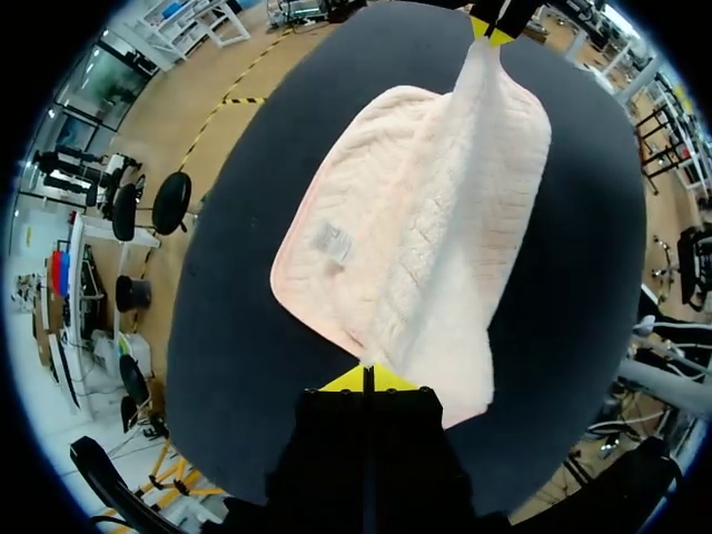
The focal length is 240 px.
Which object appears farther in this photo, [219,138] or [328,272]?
[219,138]

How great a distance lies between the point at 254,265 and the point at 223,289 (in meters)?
0.056

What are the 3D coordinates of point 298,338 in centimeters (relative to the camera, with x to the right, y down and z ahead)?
(-7.0, 6.8, 23.8)

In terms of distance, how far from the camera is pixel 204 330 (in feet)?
0.830

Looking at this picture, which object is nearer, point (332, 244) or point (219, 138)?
point (332, 244)

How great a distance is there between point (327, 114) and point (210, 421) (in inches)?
18.44

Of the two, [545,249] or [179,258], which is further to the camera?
[179,258]

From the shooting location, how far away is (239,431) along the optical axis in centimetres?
24.5

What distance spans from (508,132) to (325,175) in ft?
0.722

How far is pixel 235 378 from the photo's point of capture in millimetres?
246

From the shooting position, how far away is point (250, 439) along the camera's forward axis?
0.242m

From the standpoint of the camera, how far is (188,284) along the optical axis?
10.19 inches

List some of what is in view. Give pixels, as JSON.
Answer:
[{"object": "towel", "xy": [412, 223]}]

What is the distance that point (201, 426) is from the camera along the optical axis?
0.254 metres

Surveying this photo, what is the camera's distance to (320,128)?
24.6cm

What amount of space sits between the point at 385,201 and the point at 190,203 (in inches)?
56.63

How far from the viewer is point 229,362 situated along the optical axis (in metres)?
0.247

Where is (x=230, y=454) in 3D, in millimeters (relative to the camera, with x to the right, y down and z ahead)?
(-213, 285, 247)
